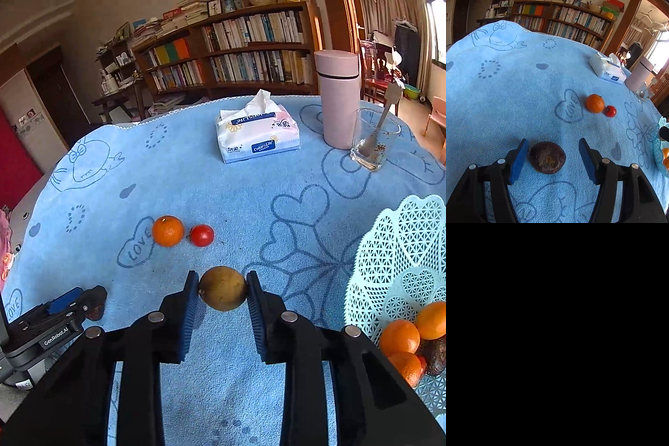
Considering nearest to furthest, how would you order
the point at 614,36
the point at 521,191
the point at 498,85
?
1. the point at 521,191
2. the point at 498,85
3. the point at 614,36

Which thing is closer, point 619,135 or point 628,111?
point 619,135

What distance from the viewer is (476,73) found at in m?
0.156

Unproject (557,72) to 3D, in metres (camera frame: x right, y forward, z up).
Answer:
(0.000, 0.239, 0.092)

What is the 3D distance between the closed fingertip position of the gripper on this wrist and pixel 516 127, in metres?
0.055

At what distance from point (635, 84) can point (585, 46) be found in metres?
0.268

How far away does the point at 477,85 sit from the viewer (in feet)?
0.480

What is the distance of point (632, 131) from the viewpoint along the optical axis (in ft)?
0.703

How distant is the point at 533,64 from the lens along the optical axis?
23.2 centimetres

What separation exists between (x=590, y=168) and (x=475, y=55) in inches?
11.06

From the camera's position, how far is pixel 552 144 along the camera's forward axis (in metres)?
0.115

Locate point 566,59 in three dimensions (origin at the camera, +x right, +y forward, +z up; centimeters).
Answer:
(2.9, 30.1, 16.4)

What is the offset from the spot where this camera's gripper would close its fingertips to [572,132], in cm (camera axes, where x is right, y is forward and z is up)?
(2.9, 3.4, 0.4)

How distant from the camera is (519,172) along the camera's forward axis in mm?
79

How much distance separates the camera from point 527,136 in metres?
0.137

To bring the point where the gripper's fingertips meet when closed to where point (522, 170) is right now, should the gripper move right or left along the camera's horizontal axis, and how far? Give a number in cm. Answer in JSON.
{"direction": "left", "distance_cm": 3.8}

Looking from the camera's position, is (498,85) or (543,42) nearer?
(498,85)

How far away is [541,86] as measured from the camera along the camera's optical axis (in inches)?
7.81

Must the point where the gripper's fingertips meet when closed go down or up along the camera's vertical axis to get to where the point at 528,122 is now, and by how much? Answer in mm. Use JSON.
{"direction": "up", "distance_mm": 21}

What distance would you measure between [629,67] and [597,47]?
11.981ft

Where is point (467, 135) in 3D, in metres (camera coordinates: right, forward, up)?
(-0.122, 0.103, -0.033)

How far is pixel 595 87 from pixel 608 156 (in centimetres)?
17.3

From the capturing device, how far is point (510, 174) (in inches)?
2.48

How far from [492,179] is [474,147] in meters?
0.083

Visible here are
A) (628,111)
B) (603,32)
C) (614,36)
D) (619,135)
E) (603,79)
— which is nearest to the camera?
(619,135)

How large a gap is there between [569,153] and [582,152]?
0.043 m

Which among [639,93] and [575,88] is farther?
[639,93]
